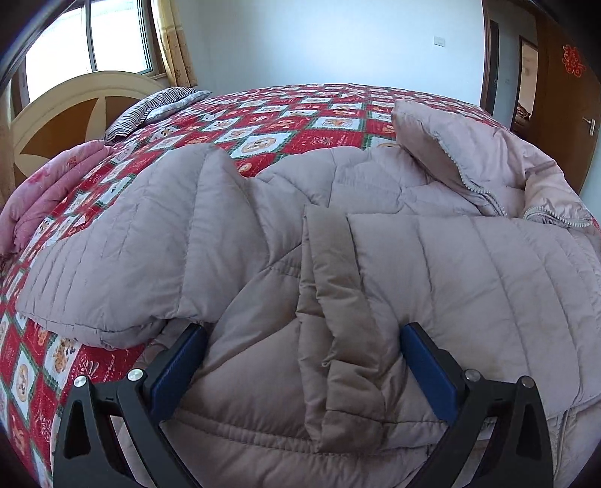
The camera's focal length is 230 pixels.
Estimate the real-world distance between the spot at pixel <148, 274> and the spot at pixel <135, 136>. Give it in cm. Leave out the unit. 98.0
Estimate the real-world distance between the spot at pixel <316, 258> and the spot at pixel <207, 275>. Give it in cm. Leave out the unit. 5.3
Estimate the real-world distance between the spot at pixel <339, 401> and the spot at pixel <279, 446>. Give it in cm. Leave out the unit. 2.9
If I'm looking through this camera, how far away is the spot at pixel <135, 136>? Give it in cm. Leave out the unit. 67.8
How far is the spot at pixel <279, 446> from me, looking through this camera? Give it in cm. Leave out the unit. 6.3
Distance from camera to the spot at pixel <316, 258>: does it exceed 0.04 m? Yes
